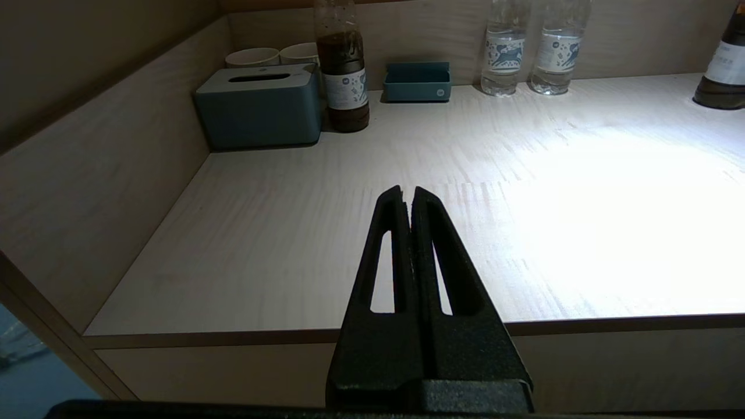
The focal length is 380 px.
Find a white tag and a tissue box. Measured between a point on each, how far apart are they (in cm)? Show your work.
White tag: at (345, 86), depth ≈ 53.6 cm
Tissue box: at (257, 100), depth ≈ 51.1 cm
Difference in the image plane ≈ 12.0 cm
Depth difference = 53.6 - 51.1 = 2.5 cm
Straight-line distance = √(difference in the image plane² + depth difference²) = √(12.0² + 2.5²) = 12.3 cm
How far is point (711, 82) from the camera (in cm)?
56.7
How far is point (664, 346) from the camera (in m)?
0.33
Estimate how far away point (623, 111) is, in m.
0.59
